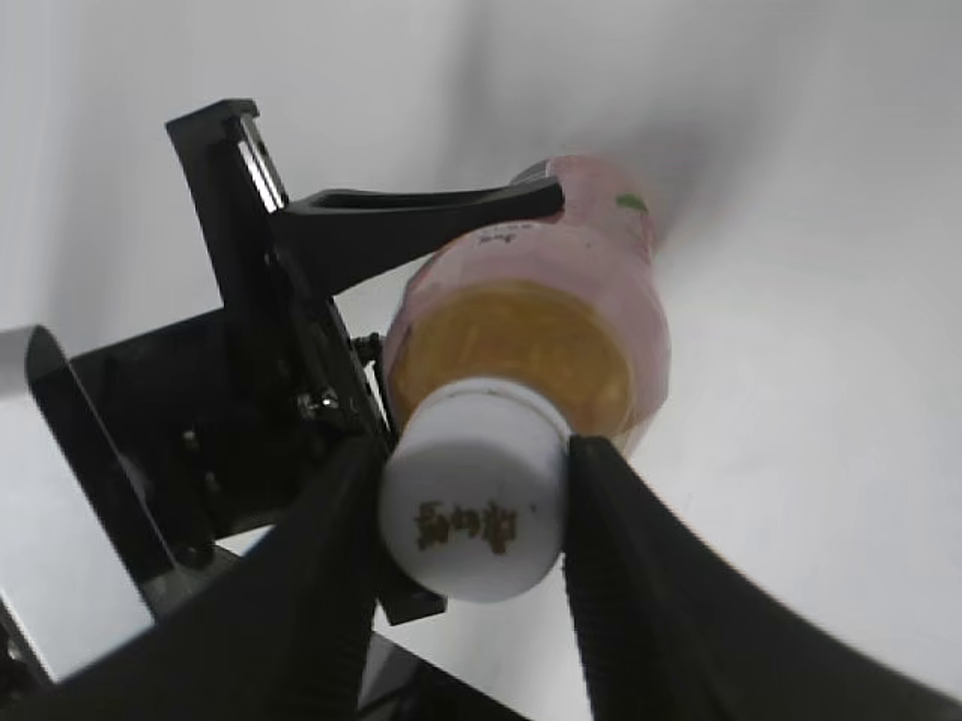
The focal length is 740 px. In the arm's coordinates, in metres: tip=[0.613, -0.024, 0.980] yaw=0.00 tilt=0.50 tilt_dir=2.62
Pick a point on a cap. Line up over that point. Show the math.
Cap: at (474, 508)
Where the gripper would land: (477, 488)
Gap right in the image ≈ 0.006 m
Gap up in the image ≈ 0.004 m
Image right, in the arm's axes = (cos(yaw), sin(yaw)) = (cos(0.00), sin(0.00)) = (1.000, 0.000)
Image up, in the arm's axes = (-sin(yaw), cos(yaw)) = (0.000, 1.000)
Move = gap right × image right + gap up × image up = 0.006 × (1.000, 0.000) + 0.004 × (0.000, 1.000) = (0.006, 0.004) m
New position = tip + move = (0.613, -0.024) + (0.006, 0.004) = (0.619, -0.020) m
Length of the move = √(0.006² + 0.004²) = 0.007 m
Lined up to begin with (within 0.02 m)? 0.007 < 0.02, so yes
